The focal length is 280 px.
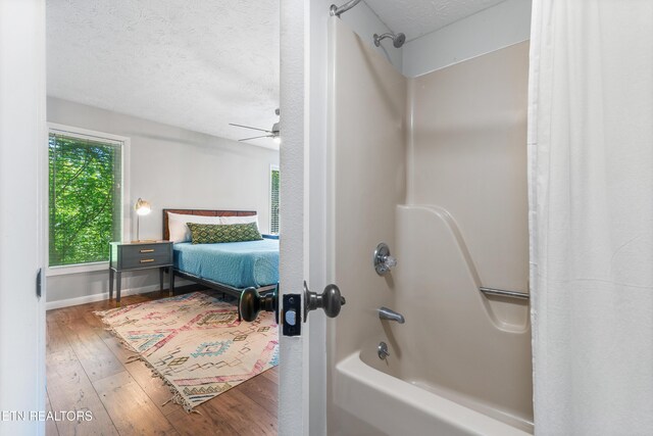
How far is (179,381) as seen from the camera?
181cm

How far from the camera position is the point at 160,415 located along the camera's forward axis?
1.52m

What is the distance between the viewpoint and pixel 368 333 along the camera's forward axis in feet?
4.39

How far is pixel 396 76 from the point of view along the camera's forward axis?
1624mm

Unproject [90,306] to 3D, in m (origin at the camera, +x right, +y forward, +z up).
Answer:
(-2.73, 3.20, -1.02)

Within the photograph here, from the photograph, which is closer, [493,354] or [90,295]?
[493,354]

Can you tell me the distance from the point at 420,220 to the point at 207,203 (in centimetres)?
377

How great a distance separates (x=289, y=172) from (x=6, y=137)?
0.69m

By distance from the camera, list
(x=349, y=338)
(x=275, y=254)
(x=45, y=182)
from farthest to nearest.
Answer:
(x=275, y=254), (x=349, y=338), (x=45, y=182)

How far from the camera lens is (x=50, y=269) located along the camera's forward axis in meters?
3.05

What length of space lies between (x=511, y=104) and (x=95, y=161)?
14.0ft

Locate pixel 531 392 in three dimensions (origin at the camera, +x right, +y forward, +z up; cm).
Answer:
(95, 129, -81)

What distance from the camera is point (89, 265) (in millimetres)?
3344

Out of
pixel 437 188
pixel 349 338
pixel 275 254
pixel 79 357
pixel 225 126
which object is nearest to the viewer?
pixel 349 338

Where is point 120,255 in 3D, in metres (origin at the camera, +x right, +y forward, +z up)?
(-2.37, 3.20, -0.44)

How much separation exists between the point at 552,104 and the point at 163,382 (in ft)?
7.94

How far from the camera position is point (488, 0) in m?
1.46

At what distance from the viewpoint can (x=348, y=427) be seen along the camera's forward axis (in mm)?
1049

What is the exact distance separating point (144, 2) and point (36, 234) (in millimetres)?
1713

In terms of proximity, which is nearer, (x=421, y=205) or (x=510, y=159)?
(x=510, y=159)

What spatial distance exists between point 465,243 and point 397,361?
76 cm

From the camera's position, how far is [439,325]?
60.6 inches

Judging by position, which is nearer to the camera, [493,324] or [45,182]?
[45,182]
